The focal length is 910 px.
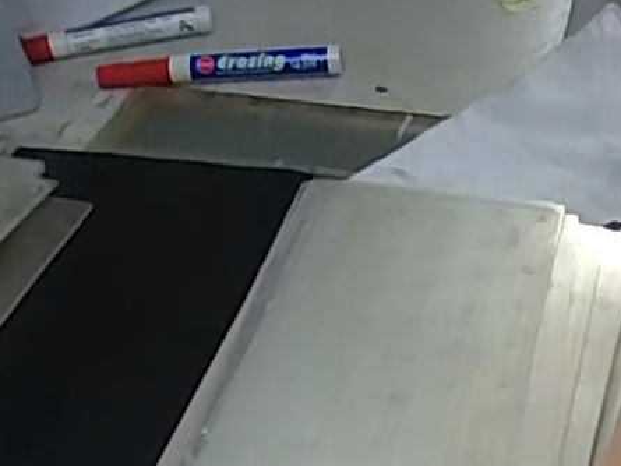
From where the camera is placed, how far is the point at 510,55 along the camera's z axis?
559 mm

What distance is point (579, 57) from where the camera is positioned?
1.594ft

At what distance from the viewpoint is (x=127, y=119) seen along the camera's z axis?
51.6 centimetres

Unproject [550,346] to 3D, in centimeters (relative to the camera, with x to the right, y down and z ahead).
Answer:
(8.4, 4.0, 31.6)

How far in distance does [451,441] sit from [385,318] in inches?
2.27

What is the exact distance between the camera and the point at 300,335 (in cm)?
34.1

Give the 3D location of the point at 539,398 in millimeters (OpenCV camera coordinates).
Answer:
(77, 55, 301)

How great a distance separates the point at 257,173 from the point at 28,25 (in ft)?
0.643

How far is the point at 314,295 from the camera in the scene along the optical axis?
35.4 centimetres

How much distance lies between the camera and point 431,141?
0.460m

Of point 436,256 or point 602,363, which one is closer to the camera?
point 602,363

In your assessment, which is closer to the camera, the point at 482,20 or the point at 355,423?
the point at 355,423

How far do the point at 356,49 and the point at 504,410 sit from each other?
12.65 inches

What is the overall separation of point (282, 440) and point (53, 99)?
1.008 ft

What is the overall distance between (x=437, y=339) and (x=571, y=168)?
146 mm

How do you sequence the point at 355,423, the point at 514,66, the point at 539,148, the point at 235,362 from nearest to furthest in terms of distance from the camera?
the point at 355,423 < the point at 235,362 < the point at 539,148 < the point at 514,66

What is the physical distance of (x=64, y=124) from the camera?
1.701ft

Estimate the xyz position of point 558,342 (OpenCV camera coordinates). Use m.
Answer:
(0.088, 0.039, 0.317)

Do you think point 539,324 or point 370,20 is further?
point 370,20

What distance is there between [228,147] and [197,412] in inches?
7.61

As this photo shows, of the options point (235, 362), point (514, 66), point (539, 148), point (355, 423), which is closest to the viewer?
point (355, 423)

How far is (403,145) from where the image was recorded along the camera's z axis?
45.3cm

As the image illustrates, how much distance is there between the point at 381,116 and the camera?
49.6 cm
